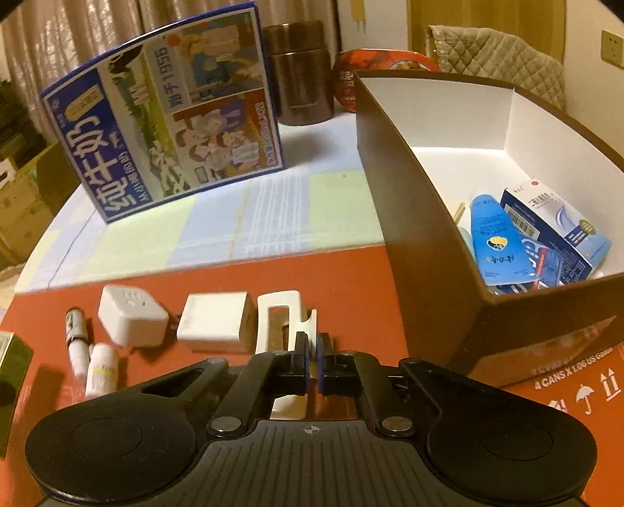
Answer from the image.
The depth at point <89, 234> is 34.5 centimeters.
The actual distance between the blue-and-white medicine box at <554, 226> and the checked tablecloth at <273, 211> is close to 28.6 centimeters.
Looking at the checked tablecloth at <273, 211> and the blue tube at <493, 242>, the camera sits closer to the blue tube.
As far as I can tell, the blue milk carton at <164, 129> is 28.3 centimeters from the camera.
